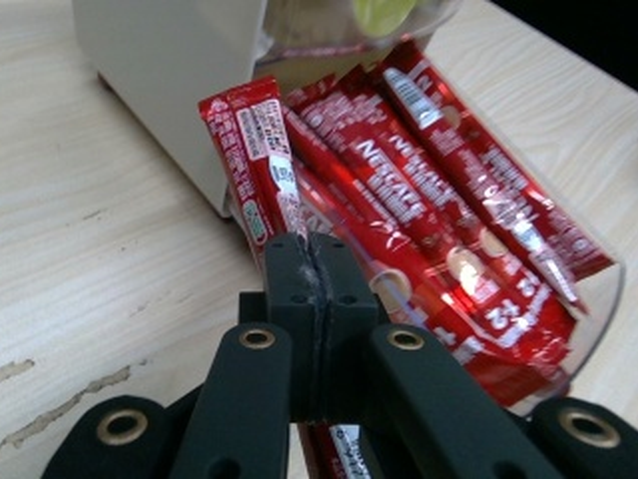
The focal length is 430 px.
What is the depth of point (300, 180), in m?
0.17
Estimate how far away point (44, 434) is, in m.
0.16
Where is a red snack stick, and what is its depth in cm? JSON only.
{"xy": [481, 188], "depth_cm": 19.6}
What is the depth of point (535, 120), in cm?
38.8
